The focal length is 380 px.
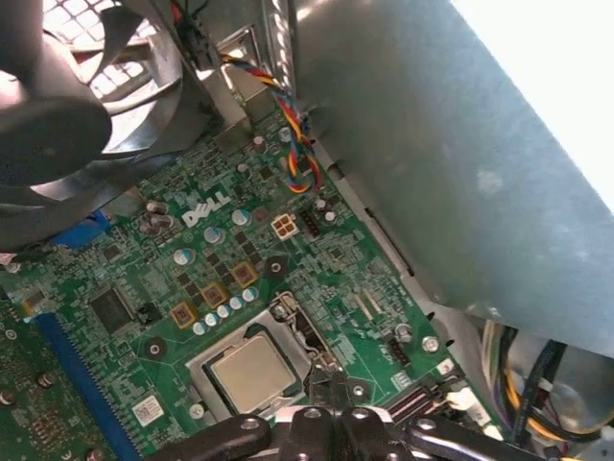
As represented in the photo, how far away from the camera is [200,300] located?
19.8 cm

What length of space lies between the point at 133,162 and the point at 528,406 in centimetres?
20.8

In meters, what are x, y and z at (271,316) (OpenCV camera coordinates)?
(-0.019, 0.042, 0.195)

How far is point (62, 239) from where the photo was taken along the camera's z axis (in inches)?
7.25

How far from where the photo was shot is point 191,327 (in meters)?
0.198

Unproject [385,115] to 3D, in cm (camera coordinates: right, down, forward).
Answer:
(2.3, -3.6, 11.4)

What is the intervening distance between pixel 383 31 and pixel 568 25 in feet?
0.125

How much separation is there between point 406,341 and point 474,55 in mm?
148

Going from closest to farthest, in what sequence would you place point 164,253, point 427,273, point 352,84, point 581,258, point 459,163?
point 581,258, point 459,163, point 352,84, point 427,273, point 164,253

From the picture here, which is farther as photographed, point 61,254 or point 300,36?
point 61,254

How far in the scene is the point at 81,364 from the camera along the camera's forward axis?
19.4 cm

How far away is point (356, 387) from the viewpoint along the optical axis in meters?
0.195

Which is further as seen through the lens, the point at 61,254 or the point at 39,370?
the point at 61,254

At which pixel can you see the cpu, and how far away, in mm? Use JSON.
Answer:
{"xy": [251, 373], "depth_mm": 188}

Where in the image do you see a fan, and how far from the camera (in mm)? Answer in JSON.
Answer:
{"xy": [67, 126], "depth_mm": 102}

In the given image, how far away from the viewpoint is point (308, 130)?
0.201 meters

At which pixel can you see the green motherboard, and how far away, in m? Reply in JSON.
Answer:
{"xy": [193, 270], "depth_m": 0.200}

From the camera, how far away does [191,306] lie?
0.639 ft

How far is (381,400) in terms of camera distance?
194 millimetres

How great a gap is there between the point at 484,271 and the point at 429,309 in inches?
3.78
